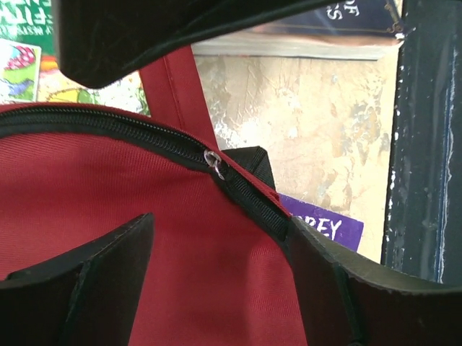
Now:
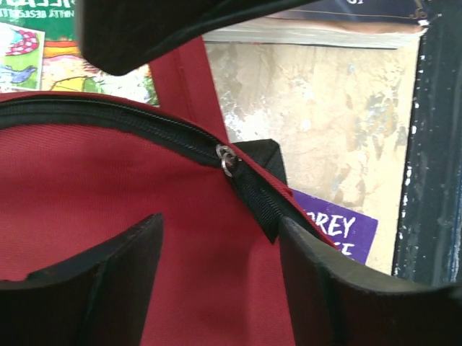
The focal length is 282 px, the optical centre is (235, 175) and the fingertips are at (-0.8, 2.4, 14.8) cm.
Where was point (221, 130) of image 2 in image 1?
[210, 138]
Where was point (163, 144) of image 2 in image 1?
[153, 150]
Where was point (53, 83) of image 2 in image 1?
[48, 95]
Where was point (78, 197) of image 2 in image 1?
[72, 203]
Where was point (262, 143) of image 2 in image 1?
[250, 150]
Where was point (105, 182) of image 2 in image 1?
[98, 188]
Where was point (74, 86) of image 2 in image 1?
[69, 97]
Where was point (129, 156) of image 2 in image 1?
[121, 162]
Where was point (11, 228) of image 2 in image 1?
[7, 234]
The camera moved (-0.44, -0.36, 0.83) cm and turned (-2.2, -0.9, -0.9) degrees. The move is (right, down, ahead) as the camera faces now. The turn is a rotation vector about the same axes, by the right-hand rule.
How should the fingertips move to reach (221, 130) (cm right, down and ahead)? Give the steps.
Match in image 1: (210, 138)
Lens distortion: small
Corrected for the turn = (210, 138) rotated by (2.2, 0.9, 0.9) degrees = (215, 127)
Disparity in x = 215 − 221 = -6 px, too small to triangulate
Estimated depth ≈ 19.7 cm
Right of the camera = (x − centre x) × depth ÷ focal length = (221 − 235) × 19.7 ÷ 282 = -1.0 cm
Down from the camera = (y − centre y) × depth ÷ focal length = (130 − 175) × 19.7 ÷ 282 = -3.1 cm
From the fingertips = (right, down, depth) − fingertips = (-1.0, -3.1, 19.7) − (-0.8, 2.4, 14.8) = (-0.2, -5.5, 4.9) cm
Would the fingertips close on that exact spot? no
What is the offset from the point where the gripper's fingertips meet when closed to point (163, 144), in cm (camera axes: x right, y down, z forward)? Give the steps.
Match in image 1: (153, 150)
Lens distortion: small
Corrected for the turn = (153, 150) rotated by (2.2, 0.9, 0.9) degrees = (158, 138)
Disparity in y = 138 − 144 = -6 px, too small to triangulate
Estimated depth ≈ 13.5 cm
Right of the camera = (x − centre x) × depth ÷ focal length = (163 − 235) × 13.5 ÷ 282 = -3.4 cm
Down from the camera = (y − centre y) × depth ÷ focal length = (144 − 175) × 13.5 ÷ 282 = -1.5 cm
From the fingertips = (right, down, depth) − fingertips = (-3.4, -1.5, 13.5) − (-0.8, 2.4, 14.8) = (-2.6, -3.9, -1.3) cm
Would the fingertips close on that exact spot? no
